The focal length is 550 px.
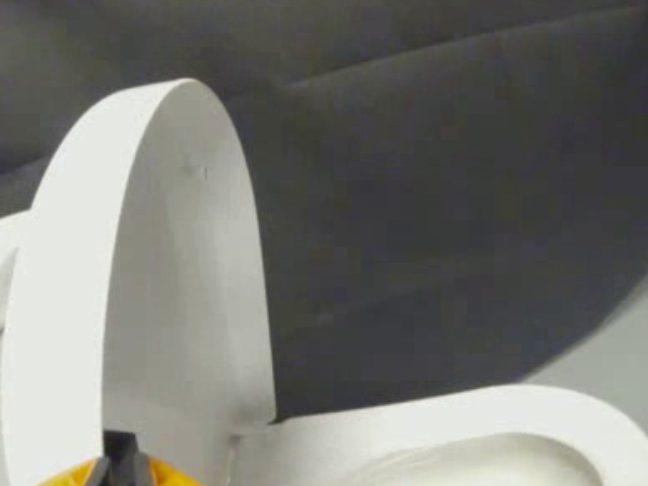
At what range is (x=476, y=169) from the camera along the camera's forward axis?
713mm

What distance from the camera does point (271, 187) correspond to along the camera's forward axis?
653mm

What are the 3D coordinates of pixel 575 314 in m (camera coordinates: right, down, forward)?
(0.457, 0.134, 0.891)

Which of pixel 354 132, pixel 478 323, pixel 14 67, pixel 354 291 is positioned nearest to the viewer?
pixel 14 67

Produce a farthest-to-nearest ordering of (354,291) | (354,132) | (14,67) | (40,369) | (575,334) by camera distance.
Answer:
(575,334), (354,291), (354,132), (14,67), (40,369)

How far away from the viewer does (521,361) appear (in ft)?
2.94

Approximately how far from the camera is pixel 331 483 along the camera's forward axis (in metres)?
0.42

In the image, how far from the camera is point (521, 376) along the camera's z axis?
2.997 feet

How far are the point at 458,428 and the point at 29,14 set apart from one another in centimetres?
64.9

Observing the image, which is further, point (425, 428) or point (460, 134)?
point (460, 134)

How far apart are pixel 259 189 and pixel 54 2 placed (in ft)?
1.14

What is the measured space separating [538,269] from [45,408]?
810mm

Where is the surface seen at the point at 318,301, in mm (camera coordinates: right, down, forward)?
(-6, 89, 734)

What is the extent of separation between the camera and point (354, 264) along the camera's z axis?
72.4 centimetres

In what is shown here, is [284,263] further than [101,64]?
Yes

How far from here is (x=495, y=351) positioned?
2.832 feet

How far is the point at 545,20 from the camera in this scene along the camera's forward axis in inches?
25.65

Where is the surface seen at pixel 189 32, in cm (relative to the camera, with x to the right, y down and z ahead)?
(-13.4, -27.0, 55.7)

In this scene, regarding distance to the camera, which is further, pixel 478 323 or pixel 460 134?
pixel 478 323

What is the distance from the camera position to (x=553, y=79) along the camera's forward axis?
2.260 feet

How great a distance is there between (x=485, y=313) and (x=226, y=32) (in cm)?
58.1

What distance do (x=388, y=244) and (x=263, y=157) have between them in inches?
8.39

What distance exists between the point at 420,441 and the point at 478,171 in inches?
16.59
